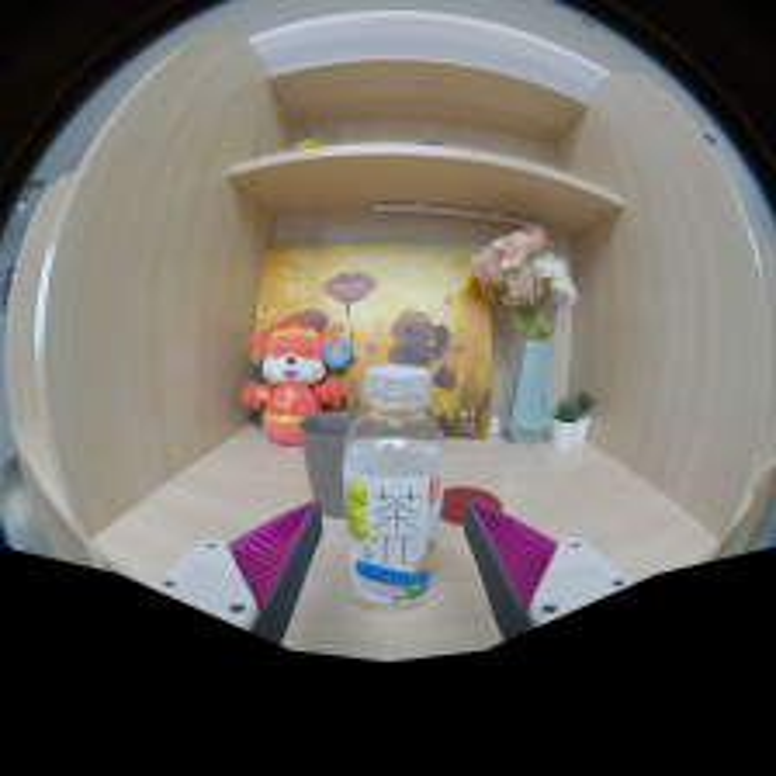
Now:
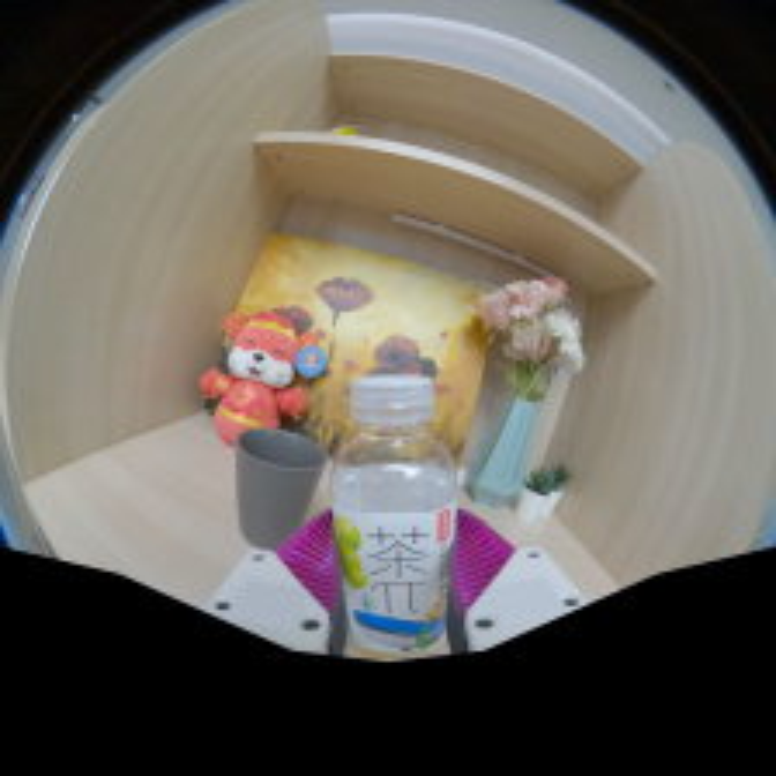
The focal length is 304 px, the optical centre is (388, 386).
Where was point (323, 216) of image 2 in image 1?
[310, 223]
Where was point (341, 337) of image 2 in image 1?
[357, 325]
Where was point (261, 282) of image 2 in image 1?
[271, 296]
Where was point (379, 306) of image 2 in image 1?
[384, 289]
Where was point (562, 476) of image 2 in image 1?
[586, 403]
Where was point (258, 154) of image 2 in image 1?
[235, 184]
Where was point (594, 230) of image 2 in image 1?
[554, 175]
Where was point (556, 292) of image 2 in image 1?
[536, 239]
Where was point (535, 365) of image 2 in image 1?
[535, 307]
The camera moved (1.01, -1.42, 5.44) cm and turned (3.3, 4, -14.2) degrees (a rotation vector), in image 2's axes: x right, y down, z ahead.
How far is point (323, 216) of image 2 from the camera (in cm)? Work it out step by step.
In image 1: (310, 223)
Lens distortion: too large to triangulate
Estimated depth ≈ 59.3 cm
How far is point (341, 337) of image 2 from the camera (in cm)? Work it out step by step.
In image 1: (357, 325)
Lens distortion: small
With the camera's turn undone = (357, 325) rotated by (-3.3, -4, 14.2) degrees = (350, 334)
Shift in x = 350 - 341 = 9 px, too small to triangulate
Estimated depth ≈ 54.4 cm
